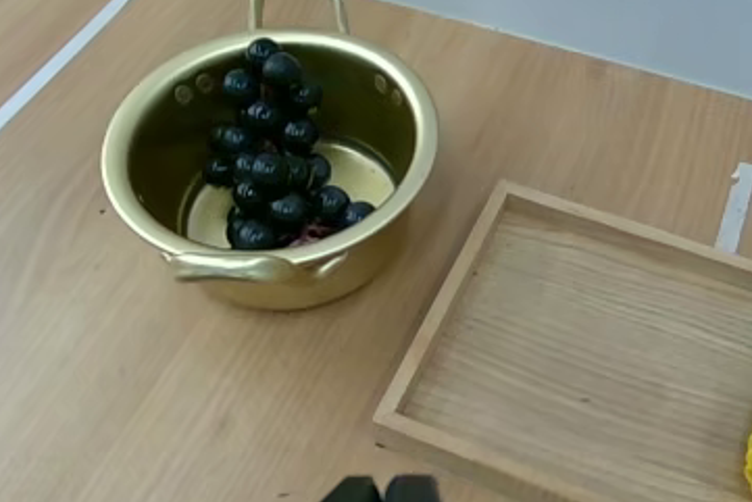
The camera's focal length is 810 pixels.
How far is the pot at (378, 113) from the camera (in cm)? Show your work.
Actual size ≈ 15.9 cm
Edge pixels: (184, 54), (380, 270)
Size in the image = √((380 - 184)² + (270 - 54)²) = 292 px
Distance from the camera = focal length · actual size / size in the image = 810 · 15.9 / 292 = 44.1 cm
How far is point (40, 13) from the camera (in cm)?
56.7
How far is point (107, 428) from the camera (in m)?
0.392
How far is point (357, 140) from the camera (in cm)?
48.4
